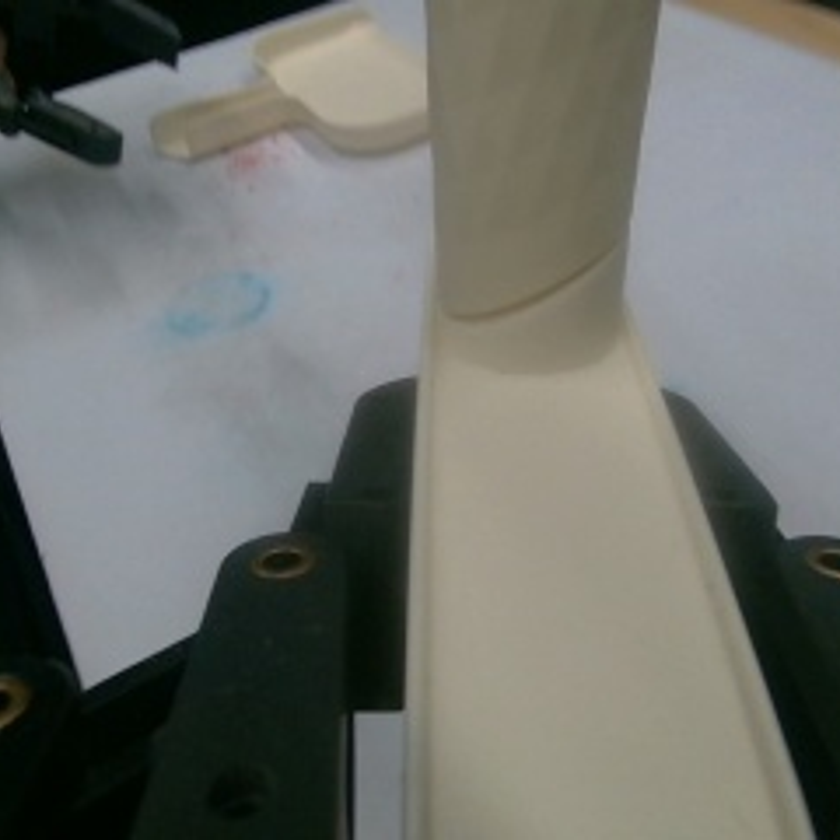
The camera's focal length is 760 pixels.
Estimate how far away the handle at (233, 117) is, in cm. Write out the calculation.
Actual size ≈ 8.5 cm
Edges: (155, 144), (291, 99)
Size in the image = √((291 − 155)² + (144 − 99)²) = 143 px
Depth = focal length × actual size ÷ size in the image = 760 × 8.5 ÷ 143 = 45.2 cm
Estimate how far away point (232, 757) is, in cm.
5.2
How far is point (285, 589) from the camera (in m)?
0.07
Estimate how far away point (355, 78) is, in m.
0.50
